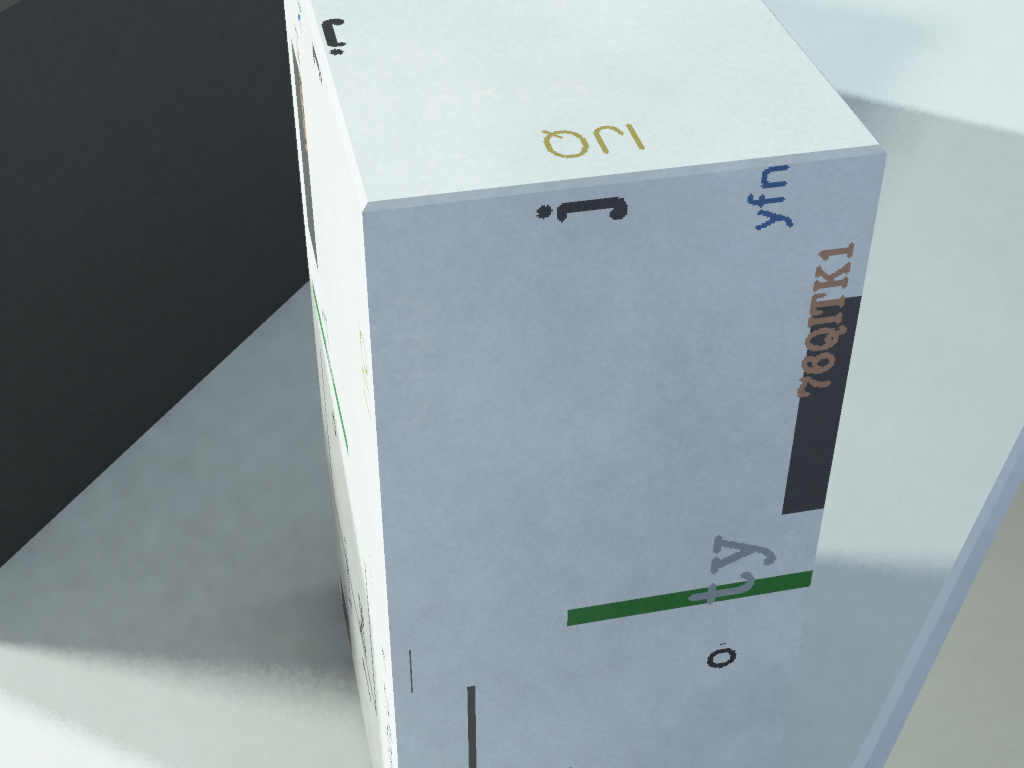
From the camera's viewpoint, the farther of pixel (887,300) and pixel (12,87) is pixel (887,300).
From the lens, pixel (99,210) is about 34.4 cm away.
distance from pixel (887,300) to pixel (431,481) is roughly 26.2 cm
